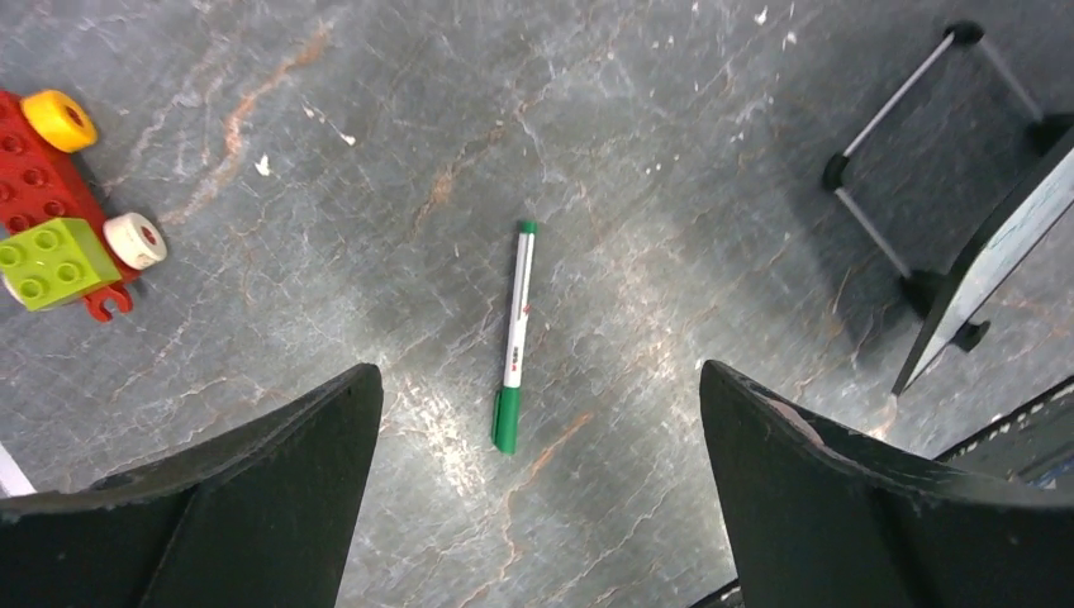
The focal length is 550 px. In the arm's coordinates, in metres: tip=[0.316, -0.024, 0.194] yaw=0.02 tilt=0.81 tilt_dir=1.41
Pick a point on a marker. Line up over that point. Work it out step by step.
Marker: pixel (513, 335)
Going straight down, the gripper lands at: (484, 310)
Offset right in the image ≈ 0.017 m
Offset up in the image ≈ -0.014 m
Image right, in the arm's axes = (cos(yaw), sin(yaw)) = (cos(0.02), sin(0.02)) = (1.000, 0.020)
Image up, in the arm's axes = (-sin(yaw), cos(yaw)) = (-0.020, 1.000)
Move = offset right · image right + offset up · image up = 0.017 · (1.000, 0.020) + (-0.014) · (-0.020, 1.000) = (0.017, -0.014) m
New position = tip + move = (0.316, -0.024) + (0.017, -0.014) = (0.333, -0.038) m
Length of the move = √(0.017² + (-0.014)²) = 0.022 m
Lined up before the move (within 0.02 m)? 0.022 ≥ 0.02, so no
